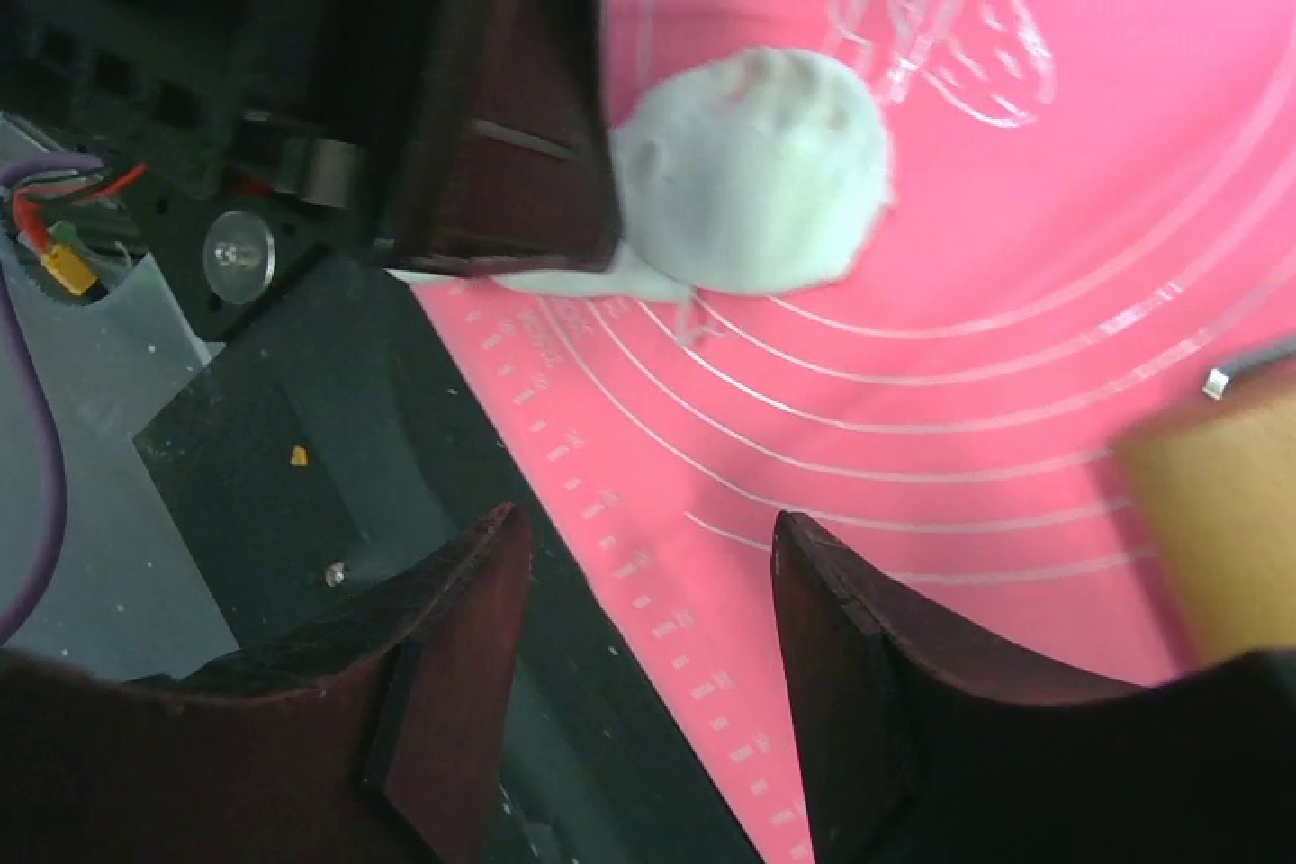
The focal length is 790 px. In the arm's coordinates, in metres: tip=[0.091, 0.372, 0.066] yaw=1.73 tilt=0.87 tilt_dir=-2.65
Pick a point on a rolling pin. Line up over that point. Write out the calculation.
Rolling pin: pixel (1255, 468)
Where the gripper would land: (735, 486)
Gap right in the picture ~ 0.103 m
Gap up in the picture ~ 0.013 m
Picture right, in the arm's axes = (cos(yaw), sin(yaw)) = (cos(1.73), sin(1.73)) = (-0.159, 0.987)
Picture up, in the arm's axes = (-sin(yaw), cos(yaw)) = (-0.987, -0.159)
Move = gap right * picture right + gap up * picture up = 0.103 * (-0.159, 0.987) + 0.013 * (-0.987, -0.159) = (-0.029, 0.100) m
Target = tip + move = (0.091, 0.372) + (-0.029, 0.100) = (0.062, 0.472) m
Distance to move = sqrt((-0.029)**2 + 0.100**2) = 0.104 m
Lined up already (within 0.02 m)? 0.104 >= 0.02, so no
